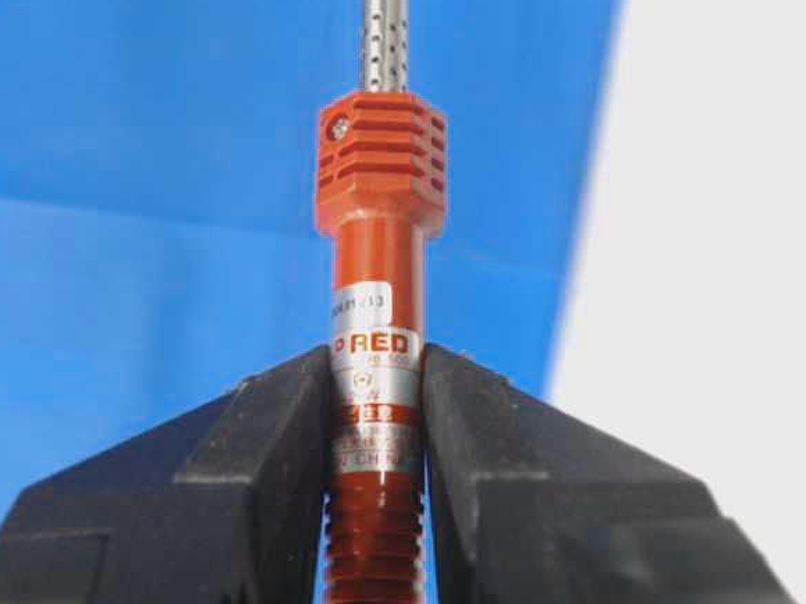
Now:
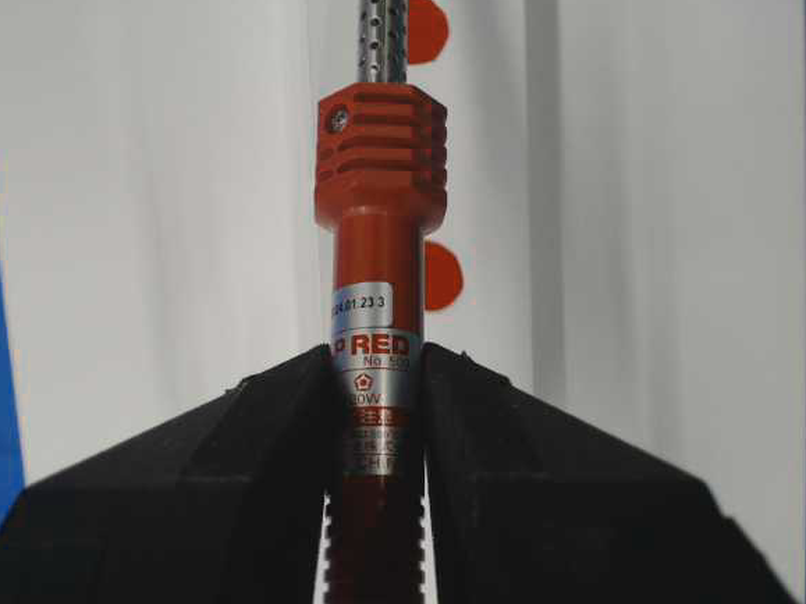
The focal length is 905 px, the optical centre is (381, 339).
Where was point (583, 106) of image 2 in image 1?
out of view
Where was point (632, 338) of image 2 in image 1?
out of view
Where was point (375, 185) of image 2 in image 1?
moved
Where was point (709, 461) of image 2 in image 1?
out of view
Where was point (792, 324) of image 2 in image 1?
out of view
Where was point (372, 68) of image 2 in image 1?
moved
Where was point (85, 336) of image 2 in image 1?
[663, 167]
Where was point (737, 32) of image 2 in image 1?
out of view
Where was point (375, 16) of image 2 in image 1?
moved
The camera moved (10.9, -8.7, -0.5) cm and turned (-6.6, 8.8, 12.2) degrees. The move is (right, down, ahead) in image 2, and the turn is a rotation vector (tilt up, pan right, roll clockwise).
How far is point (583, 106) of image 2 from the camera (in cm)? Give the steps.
Same point in image 1: out of view, so can't triangulate
Depth ≈ 26.1 cm
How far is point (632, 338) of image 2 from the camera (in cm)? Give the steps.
Same point in image 1: out of view, so can't triangulate
Depth ≈ 26.9 cm
